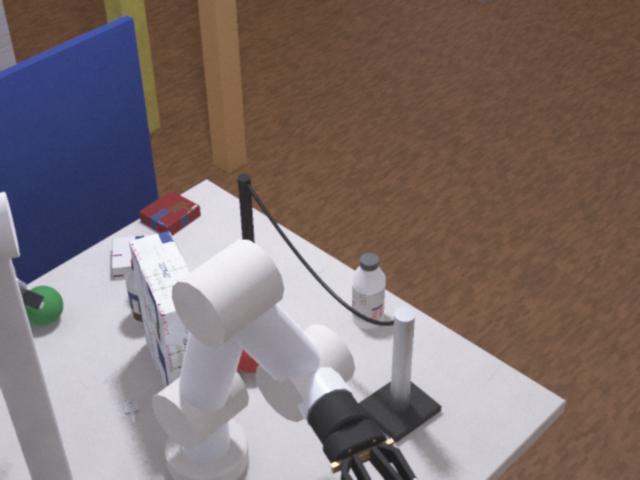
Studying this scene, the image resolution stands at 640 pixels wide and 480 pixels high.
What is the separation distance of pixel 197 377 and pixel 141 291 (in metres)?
0.29

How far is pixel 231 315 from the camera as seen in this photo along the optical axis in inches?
46.14

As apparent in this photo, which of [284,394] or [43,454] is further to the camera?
[284,394]

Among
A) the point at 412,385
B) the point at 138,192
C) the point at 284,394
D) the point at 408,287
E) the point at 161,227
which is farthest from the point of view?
the point at 408,287

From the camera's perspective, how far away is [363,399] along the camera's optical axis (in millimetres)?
1577

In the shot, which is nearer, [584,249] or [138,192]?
[138,192]

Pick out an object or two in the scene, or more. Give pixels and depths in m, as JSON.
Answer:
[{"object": "box", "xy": [170, 213], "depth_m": 1.907}]

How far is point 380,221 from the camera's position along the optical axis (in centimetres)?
287.2

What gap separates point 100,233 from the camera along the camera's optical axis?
215.1 centimetres

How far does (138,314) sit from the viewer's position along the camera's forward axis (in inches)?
66.83

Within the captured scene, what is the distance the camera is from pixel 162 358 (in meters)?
1.54

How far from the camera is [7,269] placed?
3.199 ft

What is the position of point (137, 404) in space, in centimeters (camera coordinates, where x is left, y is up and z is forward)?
(28.1, -25.3, 158.7)

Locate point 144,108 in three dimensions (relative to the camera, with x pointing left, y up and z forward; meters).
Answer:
(0.355, 0.266, 2.083)

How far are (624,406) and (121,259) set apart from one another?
122.8cm

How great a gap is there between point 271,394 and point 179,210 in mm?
634

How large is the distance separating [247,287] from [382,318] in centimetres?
56.5

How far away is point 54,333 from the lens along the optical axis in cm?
170.9
